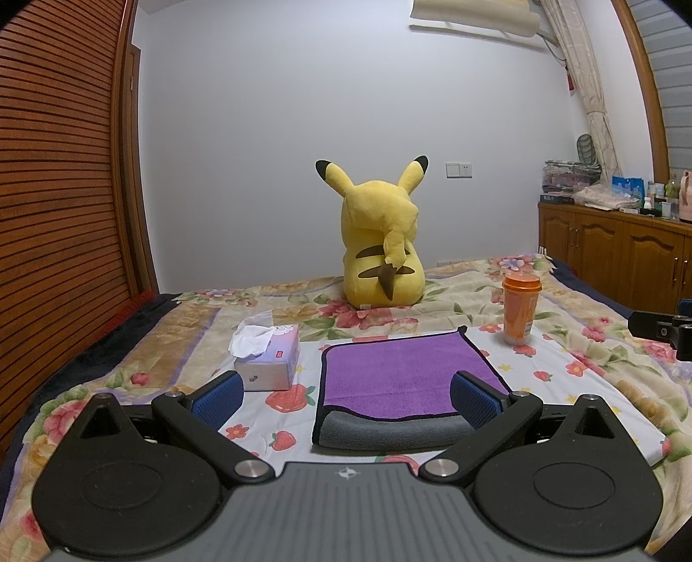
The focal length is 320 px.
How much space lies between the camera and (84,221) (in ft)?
1.999

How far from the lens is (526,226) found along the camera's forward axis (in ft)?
6.181

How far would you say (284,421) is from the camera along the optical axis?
0.427 m

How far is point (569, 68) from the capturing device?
136.9 cm

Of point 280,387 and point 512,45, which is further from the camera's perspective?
point 512,45

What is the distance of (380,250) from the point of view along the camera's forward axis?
86.3 cm

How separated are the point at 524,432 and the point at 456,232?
1.966m

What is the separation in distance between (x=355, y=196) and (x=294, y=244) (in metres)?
1.091

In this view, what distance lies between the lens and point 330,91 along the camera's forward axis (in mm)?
1580

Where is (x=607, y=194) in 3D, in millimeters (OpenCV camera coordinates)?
(1411, -574, 1264)

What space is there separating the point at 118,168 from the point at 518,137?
7.044 ft

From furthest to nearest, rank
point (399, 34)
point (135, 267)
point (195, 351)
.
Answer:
point (399, 34) > point (135, 267) > point (195, 351)

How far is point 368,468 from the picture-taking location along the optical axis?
0.061m

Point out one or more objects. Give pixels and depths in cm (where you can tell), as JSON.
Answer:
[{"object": "purple towel", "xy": [397, 375], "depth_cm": 51.8}, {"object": "orange lidded cup", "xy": [520, 308], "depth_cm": 55.4}, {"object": "yellow plush toy", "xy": [380, 254], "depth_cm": 85.9}, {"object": "slatted wooden wardrobe", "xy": [56, 194]}, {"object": "tissue box", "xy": [270, 356], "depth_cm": 50.1}, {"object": "floral bedspread", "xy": [606, 346], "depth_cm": 54.2}]

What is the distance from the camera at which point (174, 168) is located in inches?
64.74

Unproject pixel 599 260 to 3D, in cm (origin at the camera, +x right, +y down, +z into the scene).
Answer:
(132.3, -20.6, 131.6)

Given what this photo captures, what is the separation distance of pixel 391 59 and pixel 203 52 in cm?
117.8

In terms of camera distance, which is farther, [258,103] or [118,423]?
[258,103]
